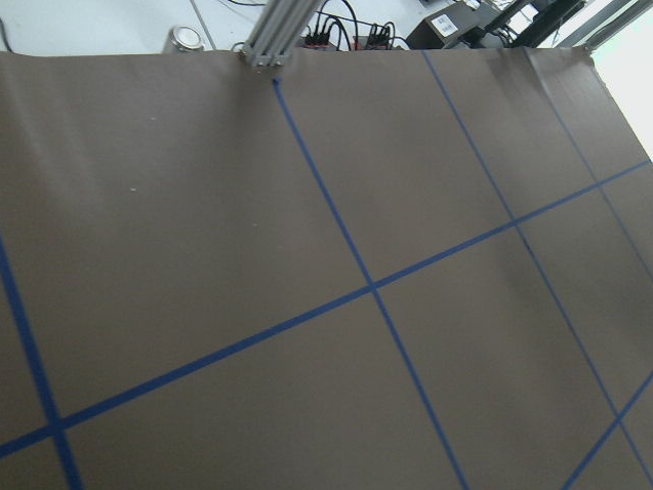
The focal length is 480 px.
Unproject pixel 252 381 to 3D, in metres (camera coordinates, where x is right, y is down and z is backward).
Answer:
(-0.081, 0.149, -0.519)

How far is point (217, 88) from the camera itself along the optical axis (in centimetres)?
66.3

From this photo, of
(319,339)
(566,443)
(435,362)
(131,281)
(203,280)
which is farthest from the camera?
(566,443)

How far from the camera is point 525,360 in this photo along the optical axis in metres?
0.724

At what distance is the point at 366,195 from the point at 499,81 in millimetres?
525

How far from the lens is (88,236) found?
0.503m

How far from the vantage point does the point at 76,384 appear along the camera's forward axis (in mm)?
443

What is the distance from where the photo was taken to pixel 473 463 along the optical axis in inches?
23.82

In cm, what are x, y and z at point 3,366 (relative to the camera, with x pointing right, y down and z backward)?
(-28.8, 10.9, -42.2)

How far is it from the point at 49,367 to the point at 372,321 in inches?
14.43

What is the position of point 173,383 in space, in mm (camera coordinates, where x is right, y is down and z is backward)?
(-155, 141, -482)

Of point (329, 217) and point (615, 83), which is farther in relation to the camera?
point (615, 83)

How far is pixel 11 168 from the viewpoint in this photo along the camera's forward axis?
495mm

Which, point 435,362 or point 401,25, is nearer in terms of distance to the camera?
point 435,362

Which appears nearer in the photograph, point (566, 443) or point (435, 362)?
point (435, 362)

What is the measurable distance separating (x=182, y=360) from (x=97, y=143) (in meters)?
0.270

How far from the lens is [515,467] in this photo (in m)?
0.634

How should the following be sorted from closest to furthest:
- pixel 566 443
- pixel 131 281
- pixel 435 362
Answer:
pixel 131 281
pixel 435 362
pixel 566 443

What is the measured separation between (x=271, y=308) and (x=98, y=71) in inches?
14.29

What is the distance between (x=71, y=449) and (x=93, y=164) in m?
0.299

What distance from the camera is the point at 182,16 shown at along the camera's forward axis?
32.77 inches

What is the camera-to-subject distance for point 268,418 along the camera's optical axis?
0.510 m

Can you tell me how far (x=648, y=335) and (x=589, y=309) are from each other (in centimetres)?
16.3
